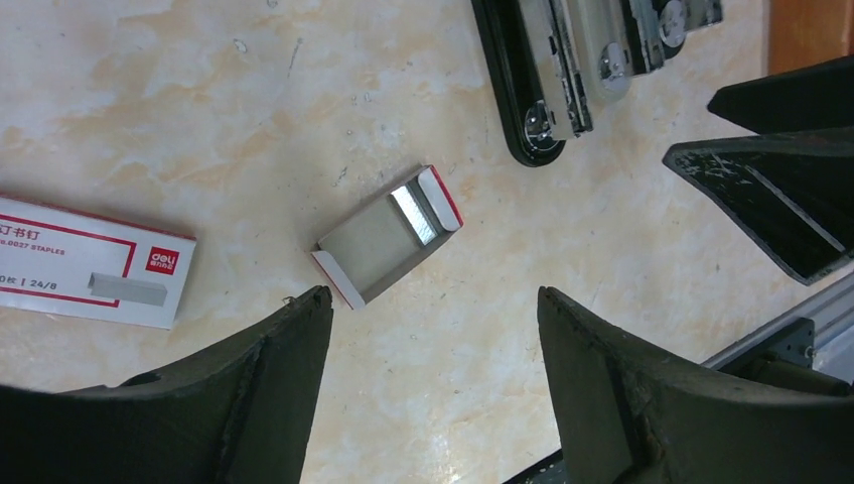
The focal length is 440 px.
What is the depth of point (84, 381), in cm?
17.8
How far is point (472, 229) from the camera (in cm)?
25.2
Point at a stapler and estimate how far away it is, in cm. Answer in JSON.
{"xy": [567, 47], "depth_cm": 21.8}
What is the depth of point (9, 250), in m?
0.150
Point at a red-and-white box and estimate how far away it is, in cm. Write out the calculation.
Position in the image: (90, 266)
Endpoints: (79, 316), (98, 217)
Apparent size = √((98 - 79)² + (316 - 217)²) = 101 px
True size ≈ 3.9 cm
Depth = focal length · true size / apparent size = 440 · 3.9 / 101 = 17.0 cm
